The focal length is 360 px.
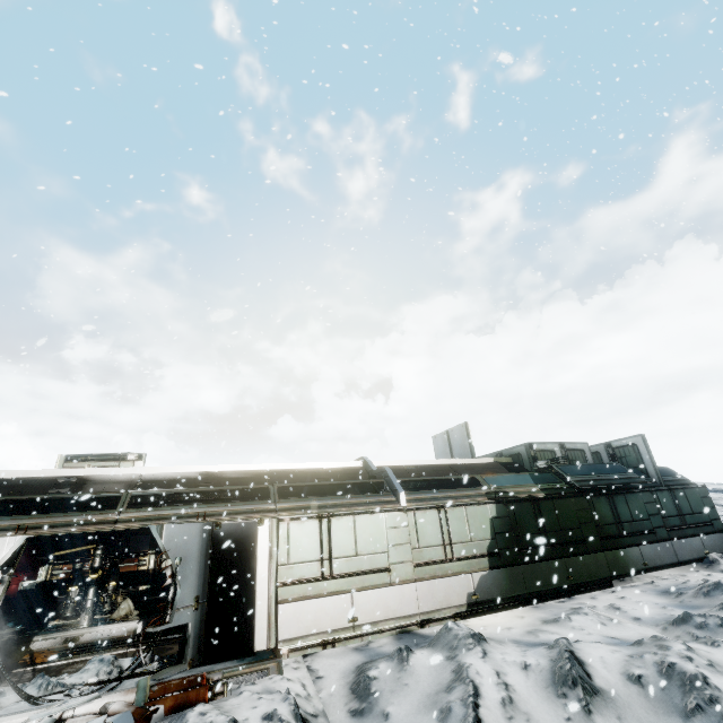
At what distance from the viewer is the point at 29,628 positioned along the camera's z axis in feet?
40.9

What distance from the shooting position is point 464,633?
731cm

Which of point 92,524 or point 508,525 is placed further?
point 508,525

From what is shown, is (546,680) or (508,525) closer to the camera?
(546,680)

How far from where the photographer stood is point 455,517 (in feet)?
35.4

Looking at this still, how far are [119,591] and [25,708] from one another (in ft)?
29.3

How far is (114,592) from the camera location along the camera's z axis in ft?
41.6

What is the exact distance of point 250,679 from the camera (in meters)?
7.05

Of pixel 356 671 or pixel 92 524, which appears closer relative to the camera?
pixel 356 671

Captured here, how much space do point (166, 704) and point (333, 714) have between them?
278 centimetres

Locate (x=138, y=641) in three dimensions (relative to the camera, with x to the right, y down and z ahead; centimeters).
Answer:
(-701, 878, 1135)

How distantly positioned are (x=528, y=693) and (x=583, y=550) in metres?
7.54

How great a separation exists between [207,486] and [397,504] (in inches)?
223

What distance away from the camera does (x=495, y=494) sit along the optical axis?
12.0m

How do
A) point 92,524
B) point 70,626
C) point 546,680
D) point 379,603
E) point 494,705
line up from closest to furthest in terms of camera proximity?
1. point 494,705
2. point 546,680
3. point 92,524
4. point 379,603
5. point 70,626

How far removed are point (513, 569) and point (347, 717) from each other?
6.67 meters

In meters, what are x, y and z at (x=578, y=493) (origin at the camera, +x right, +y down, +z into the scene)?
(7.95, 4.81, 13.21)

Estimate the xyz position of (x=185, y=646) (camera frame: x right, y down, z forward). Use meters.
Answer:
(-3.62, 5.87, 7.45)

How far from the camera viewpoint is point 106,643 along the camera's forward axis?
11492mm

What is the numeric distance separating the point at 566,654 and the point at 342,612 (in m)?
4.79

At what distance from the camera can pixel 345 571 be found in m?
9.14

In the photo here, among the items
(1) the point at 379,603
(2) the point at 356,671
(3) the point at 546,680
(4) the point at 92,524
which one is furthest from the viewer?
(1) the point at 379,603

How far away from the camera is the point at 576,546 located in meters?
11.9
